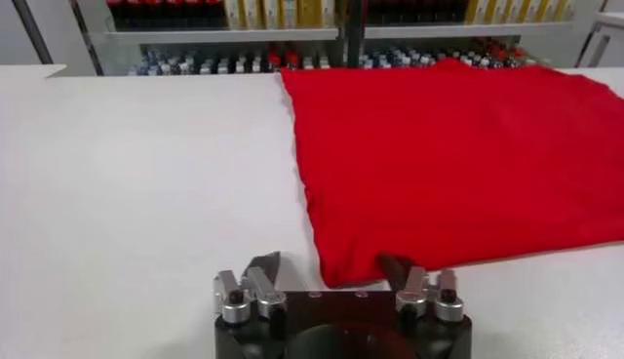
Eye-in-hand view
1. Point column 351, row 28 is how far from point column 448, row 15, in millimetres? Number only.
434
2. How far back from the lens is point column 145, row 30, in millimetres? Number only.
1174
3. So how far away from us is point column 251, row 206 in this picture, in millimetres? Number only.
291
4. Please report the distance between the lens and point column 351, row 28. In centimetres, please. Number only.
116.8
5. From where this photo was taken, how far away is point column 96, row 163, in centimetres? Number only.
34.2
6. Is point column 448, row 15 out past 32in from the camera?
yes
